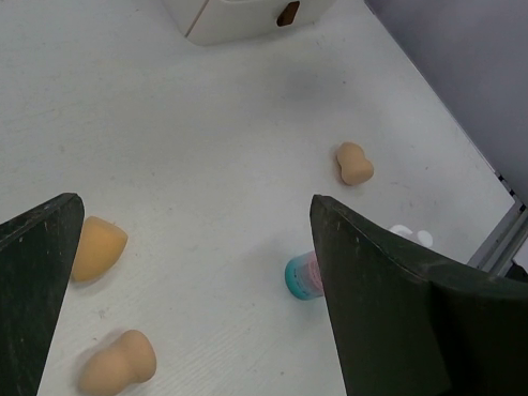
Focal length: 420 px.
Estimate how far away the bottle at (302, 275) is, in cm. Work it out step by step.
Actual size: about 4.2 cm
Opposite edges: (298, 256), (307, 299)
Apparent size = sqrt((307 - 298)^2 + (299 - 256)^2) = 44 px
Depth = focal length * actual size / apparent size = 420 * 4.2 / 44 = 40.1 cm
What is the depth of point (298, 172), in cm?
50.2
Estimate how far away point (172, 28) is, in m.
0.516
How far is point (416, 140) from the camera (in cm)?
63.5
